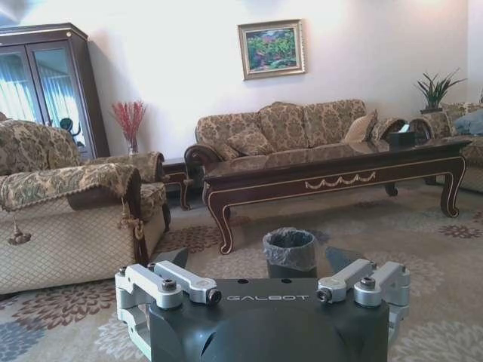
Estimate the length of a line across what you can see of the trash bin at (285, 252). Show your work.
True size ≈ 21.6 cm
Opposite edges: (264, 252), (316, 252)
Size in pixels = 316 - 264 = 52 px
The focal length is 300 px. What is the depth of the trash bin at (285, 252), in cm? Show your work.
Distance from the camera = focal length · true size / size in pixels = 300 · 21.6 / 52 = 124.6 cm
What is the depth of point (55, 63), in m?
3.142
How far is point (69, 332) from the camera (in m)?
1.260
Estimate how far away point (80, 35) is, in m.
3.276
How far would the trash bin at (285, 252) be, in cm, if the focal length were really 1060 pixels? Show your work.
Distance from the camera = focal length · true size / size in pixels = 1060 · 21.6 / 52 = 440.3 cm
